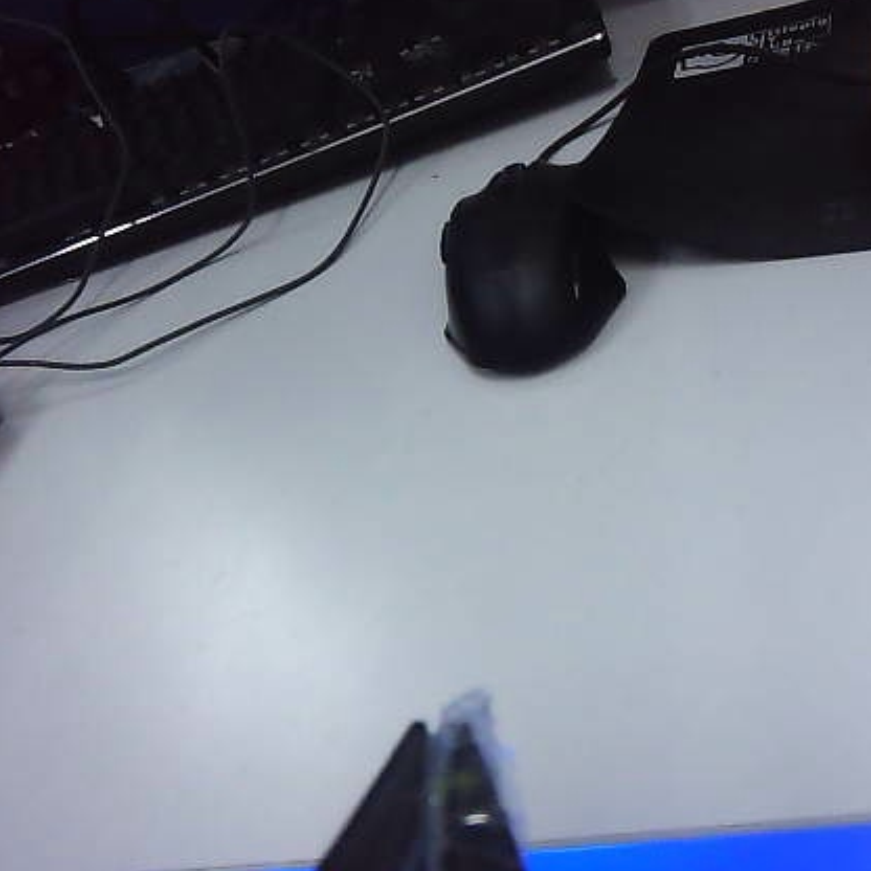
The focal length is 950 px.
<question>Please say distance from gripper finger tip until the all-black matte mouse. Give it in metres. No need to be exact.</question>
<answer>0.24 metres</answer>
